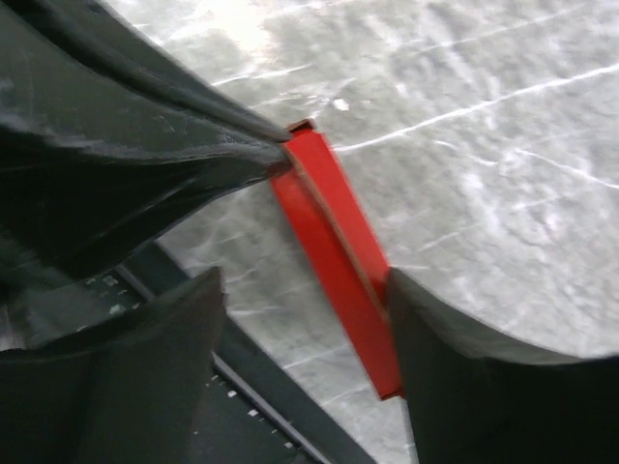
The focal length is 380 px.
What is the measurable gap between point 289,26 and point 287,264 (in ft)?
0.450

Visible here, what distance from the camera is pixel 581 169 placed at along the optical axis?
26.1cm

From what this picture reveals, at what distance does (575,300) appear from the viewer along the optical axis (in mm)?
284

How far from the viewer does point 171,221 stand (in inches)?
4.92

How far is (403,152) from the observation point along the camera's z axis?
236mm

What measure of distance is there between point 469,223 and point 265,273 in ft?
0.455

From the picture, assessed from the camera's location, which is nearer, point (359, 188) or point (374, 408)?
point (359, 188)

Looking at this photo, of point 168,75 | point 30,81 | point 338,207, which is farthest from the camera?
point 338,207

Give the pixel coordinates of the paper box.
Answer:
[335, 242]

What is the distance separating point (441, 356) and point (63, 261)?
95 mm

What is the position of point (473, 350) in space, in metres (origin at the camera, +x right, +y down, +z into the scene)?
(0.030, 0.023, 0.071)

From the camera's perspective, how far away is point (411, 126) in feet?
0.765

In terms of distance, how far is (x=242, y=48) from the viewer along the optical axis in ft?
0.681

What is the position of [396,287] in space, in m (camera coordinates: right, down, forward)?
(0.026, 0.019, 0.123)

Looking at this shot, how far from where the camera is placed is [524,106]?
0.244 m

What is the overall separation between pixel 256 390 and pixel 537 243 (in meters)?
0.220

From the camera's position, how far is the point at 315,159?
5.58 inches

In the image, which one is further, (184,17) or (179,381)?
(184,17)
